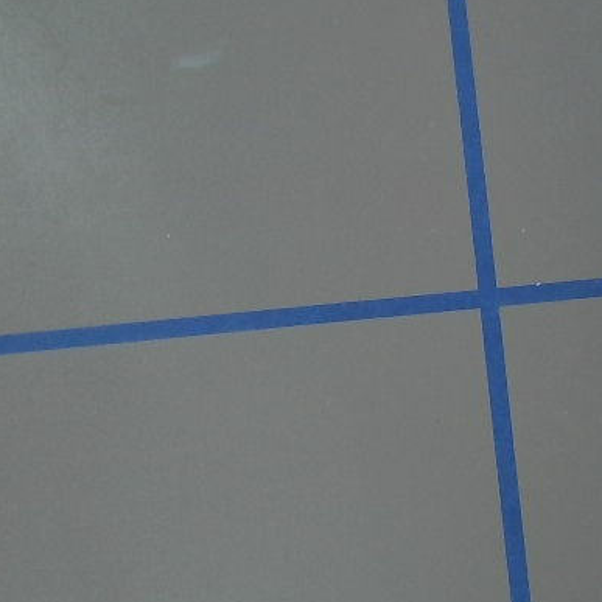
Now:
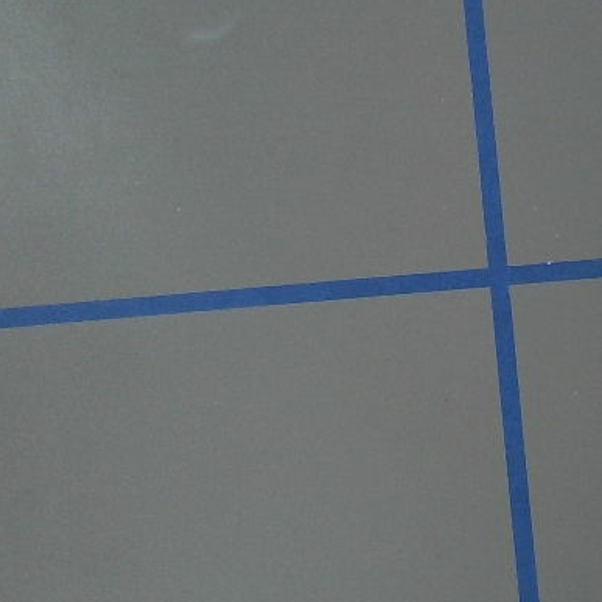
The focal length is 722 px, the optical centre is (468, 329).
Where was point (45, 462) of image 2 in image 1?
[37, 490]
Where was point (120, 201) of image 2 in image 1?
[110, 227]
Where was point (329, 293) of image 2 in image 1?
[319, 317]
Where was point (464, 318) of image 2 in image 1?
[454, 340]
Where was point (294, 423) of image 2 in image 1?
[286, 447]
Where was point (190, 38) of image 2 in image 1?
[179, 64]
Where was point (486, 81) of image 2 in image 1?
[473, 105]
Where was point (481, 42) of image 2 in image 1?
[468, 66]
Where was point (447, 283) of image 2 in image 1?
[437, 306]
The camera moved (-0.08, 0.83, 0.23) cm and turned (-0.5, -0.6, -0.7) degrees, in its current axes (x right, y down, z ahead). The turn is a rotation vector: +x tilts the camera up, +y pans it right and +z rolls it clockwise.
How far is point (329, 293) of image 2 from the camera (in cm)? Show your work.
In image 1: (319, 317)
Lens distortion: small
With the camera's turn undone = (319, 317) rotated by (0.5, 0.6, 0.7) degrees = (327, 309)
Shift in y = 309 − 293 = 16 px
Pixels from centre = 309 − 329 = -20 px
Depth = (focal length × move down − pixels from centre × move ahead) ÷ shift = (722 × 0.83 − (-20) × 0.23) ÷ 16 = (599.26 − (-4.6)) ÷ 16 = 603.86 ÷ 16 = 37.7 cm
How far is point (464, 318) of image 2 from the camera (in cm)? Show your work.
In image 1: (454, 340)
Lens distortion: small
With the camera's turn undone = (454, 340) rotated by (0.5, 0.6, 0.7) degrees = (461, 334)
Shift in y = 334 − 318 = 16 px
Pixels from centre = 334 − 329 = 5 px
Depth = (focal length × move down − pixels from centre × move ahead) ÷ shift = (722 × 0.83 − 5 × 0.23) ÷ 16 = (599.26 − 1.15) ÷ 16 = 598.11 ÷ 16 = 37.4 cm
